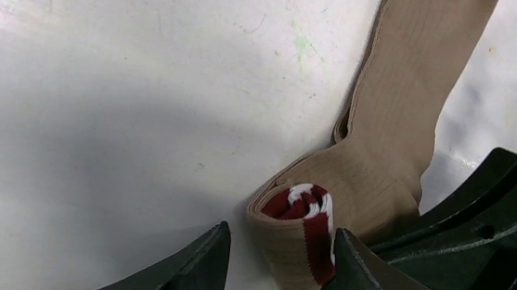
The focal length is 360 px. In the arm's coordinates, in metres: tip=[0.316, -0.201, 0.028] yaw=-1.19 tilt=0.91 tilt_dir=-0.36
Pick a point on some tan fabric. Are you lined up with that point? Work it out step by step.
Tan fabric: at (436, 10)
Spot straight below the gripper: (281, 234)
Error right in the image ≈ 0.111 m
Error up in the image ≈ 0.101 m
Image right, in the arm's axes = (cos(yaw), sin(yaw)) = (cos(-1.19), sin(-1.19)) = (0.372, -0.928)
Image up, in the arm's axes = (-sin(yaw), cos(yaw)) = (0.928, 0.372)
Move = error right · image right + error up · image up = 0.111 · (0.372, -0.928) + 0.101 · (0.928, 0.372) = (0.135, -0.065) m
Target = tip + move = (0.316, -0.201) + (0.135, -0.065) = (0.451, -0.266) m
Length of the move = √(0.135² + (-0.065)²) = 0.150 m
Lined up (within 0.02 m)? 0.150 ≥ 0.02, so no
